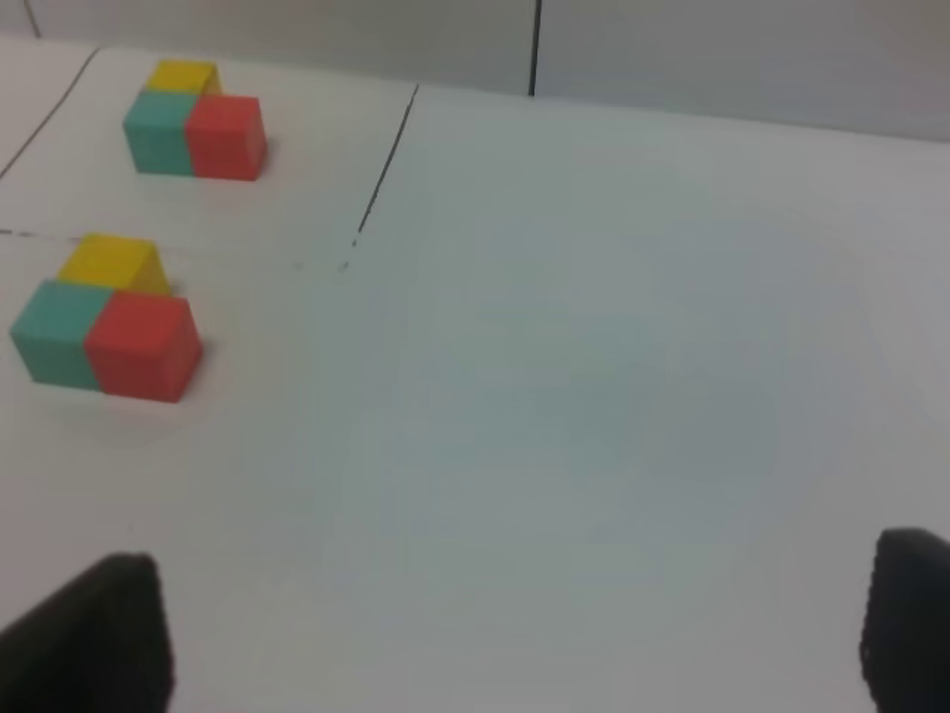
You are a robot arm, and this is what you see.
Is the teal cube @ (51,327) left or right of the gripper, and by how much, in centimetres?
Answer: 20.7 cm left
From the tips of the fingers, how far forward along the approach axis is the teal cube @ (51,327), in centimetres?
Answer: 31.3 cm
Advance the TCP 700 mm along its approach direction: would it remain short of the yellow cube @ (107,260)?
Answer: No
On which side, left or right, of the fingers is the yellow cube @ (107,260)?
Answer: Left
